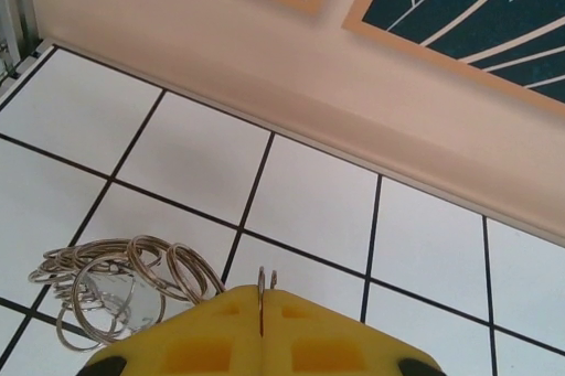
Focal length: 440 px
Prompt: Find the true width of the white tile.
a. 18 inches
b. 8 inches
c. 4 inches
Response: c

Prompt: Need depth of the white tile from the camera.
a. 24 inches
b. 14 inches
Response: b

